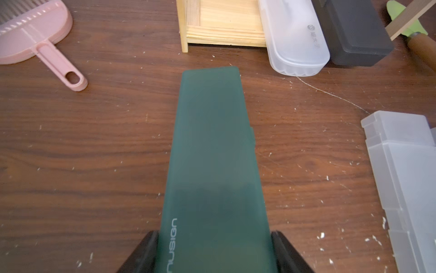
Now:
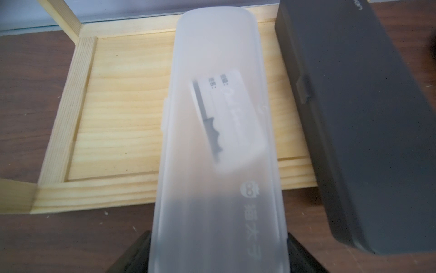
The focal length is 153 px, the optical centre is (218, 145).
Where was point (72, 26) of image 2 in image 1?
out of view
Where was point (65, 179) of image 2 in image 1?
[201, 25]
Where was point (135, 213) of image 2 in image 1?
[232, 55]
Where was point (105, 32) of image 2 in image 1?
out of view
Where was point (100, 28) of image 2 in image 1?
out of view
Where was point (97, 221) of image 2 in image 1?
[211, 56]
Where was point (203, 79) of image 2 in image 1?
out of view
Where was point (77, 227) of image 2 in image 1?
[200, 57]
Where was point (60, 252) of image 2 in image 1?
[194, 66]
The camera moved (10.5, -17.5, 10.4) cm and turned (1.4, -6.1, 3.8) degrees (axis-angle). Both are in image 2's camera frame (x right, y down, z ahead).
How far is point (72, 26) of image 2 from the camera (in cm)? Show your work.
In image 1: out of view, so can't triangulate
Depth by eye ≈ 15.4 cm
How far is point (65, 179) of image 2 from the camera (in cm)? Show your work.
In image 1: (201, 25)
Lens distortion: small, but non-square pixels can throw off triangulation
Depth by eye ≈ 11.6 cm
